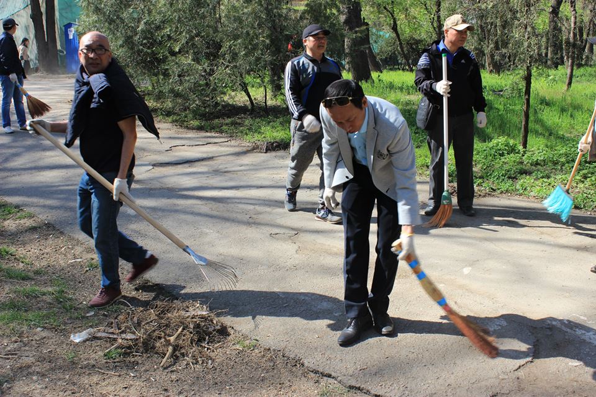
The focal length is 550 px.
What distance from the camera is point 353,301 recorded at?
3648 mm

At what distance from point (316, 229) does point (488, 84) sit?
950cm

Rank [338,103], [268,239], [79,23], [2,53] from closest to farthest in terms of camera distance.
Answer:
[338,103]
[268,239]
[2,53]
[79,23]

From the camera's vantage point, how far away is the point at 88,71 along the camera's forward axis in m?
3.87

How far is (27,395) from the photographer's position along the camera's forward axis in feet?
10.4

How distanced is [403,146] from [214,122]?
28.0 ft

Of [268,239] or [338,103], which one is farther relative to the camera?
[268,239]

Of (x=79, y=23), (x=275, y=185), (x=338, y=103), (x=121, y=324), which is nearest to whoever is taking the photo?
(x=338, y=103)

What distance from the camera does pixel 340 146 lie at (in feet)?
11.3

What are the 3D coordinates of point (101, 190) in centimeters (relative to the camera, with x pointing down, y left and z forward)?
(-6, 143, 398)

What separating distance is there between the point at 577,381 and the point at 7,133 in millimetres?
10242

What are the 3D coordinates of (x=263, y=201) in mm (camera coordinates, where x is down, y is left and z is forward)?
(42, 424, 6734)

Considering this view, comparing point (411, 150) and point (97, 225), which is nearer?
point (411, 150)

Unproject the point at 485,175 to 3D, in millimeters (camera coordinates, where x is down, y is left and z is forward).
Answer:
(-302, -2499, 7285)

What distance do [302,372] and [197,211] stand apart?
3.39 m

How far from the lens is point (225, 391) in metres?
3.21

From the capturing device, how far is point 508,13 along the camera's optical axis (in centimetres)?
732

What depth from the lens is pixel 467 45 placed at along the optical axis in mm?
9531

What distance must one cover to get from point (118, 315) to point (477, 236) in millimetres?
3471

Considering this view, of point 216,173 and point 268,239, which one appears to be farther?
point 216,173

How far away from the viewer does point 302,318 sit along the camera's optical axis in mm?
3992

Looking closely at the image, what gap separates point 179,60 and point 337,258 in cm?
772

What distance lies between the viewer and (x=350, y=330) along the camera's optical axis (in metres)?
3.65
